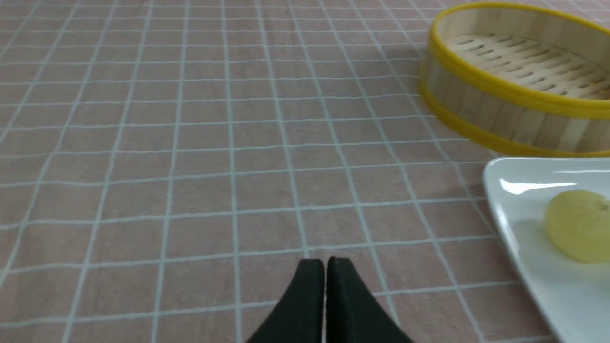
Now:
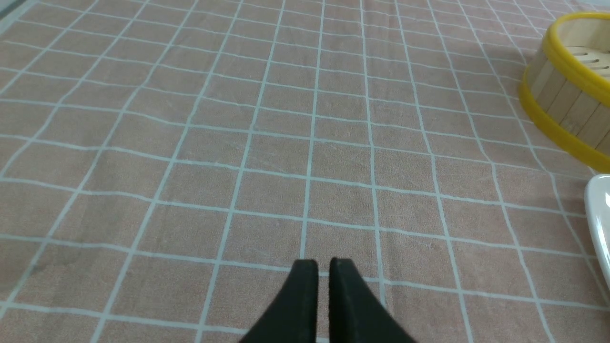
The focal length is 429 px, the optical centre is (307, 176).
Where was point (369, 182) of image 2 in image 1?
[292, 205]
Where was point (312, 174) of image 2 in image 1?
[238, 208]
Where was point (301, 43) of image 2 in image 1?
[210, 77]
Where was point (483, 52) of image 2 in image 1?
[383, 54]
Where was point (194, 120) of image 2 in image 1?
[112, 177]
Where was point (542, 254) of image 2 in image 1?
[454, 240]
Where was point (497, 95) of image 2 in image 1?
[399, 95]
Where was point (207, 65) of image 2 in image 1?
[117, 117]
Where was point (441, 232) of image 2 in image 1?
[364, 240]
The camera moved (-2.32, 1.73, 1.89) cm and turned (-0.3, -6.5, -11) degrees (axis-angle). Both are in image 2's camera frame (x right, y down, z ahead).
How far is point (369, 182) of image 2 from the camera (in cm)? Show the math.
In image 1: (292, 205)
Lens distortion: small
Corrected for the turn = (292, 205) rotated by (0.3, 6.5, 11) degrees = (335, 204)
Parallax in x = 335 - 369 = -34 px
Pixels from centre = 335 - 307 = 28 px
Depth = (focal length · move right - pixels from centre · move ahead) / parallax = (429 · (-2.32) - 28 · 1.89) / (-34) = (-995.28 - 52.92) / (-34) = -1048.2 / (-34) = 30.8 cm
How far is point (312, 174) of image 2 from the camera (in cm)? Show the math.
In image 1: (238, 208)
Lens distortion: small
Corrected for the turn = (238, 208) rotated by (0.3, 6.5, 11) degrees = (282, 196)
Parallax in x = 282 - 312 = -30 px
Pixels from centre = 282 - 307 = -25 px
Depth = (focal length · move right - pixels from centre · move ahead) / parallax = (429 · (-2.32) - (-25) · 1.89) / (-30) = (-995.28 - (-47.25)) / (-30) = -948.03 / (-30) = 31.6 cm
